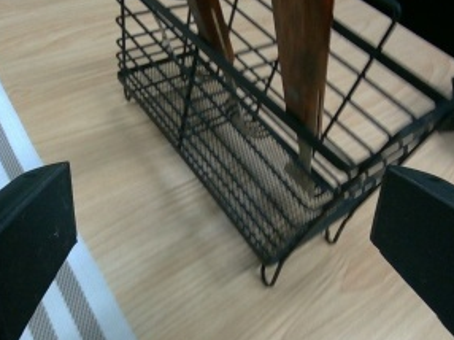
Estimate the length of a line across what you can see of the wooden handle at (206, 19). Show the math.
Physical span ≈ 1.2 cm
Opposite edges: (197, 23), (221, 14)
Span in the image = sqrt((221 - 197)^2 + (23 - 14)^2) = 26 px
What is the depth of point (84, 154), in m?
0.274
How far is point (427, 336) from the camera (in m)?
0.221
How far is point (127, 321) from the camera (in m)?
0.205
